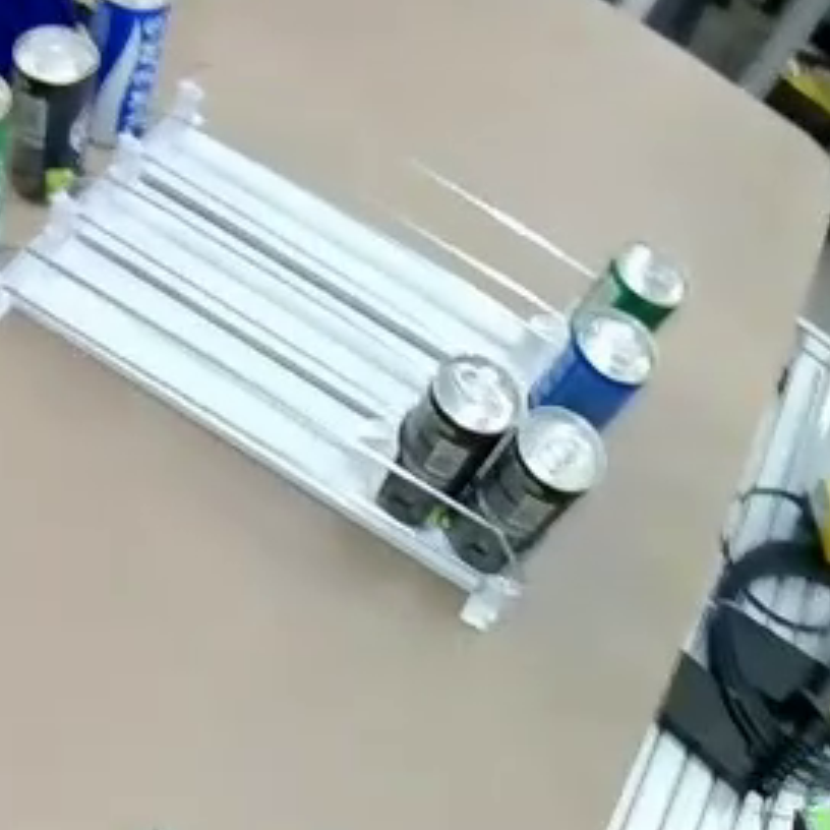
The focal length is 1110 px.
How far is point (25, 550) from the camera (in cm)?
59.4
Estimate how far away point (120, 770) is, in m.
0.561
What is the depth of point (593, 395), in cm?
61.8
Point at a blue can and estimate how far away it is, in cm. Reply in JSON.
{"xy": [608, 358], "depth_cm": 60.4}
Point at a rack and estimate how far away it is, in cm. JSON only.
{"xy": [230, 291], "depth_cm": 71.0}
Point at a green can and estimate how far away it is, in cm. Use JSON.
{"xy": [642, 285], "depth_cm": 64.1}
